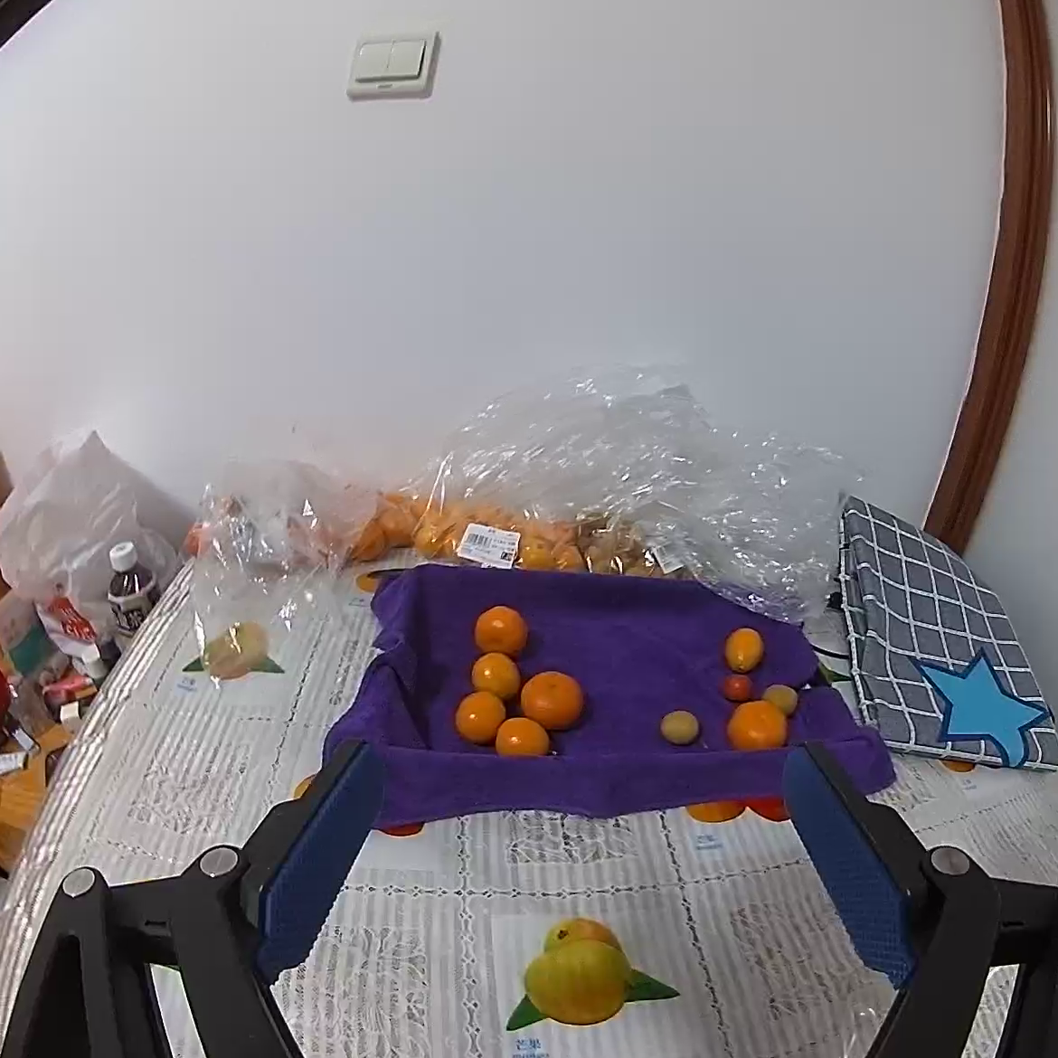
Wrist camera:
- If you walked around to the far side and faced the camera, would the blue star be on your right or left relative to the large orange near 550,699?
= left
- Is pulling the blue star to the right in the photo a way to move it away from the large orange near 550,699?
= yes
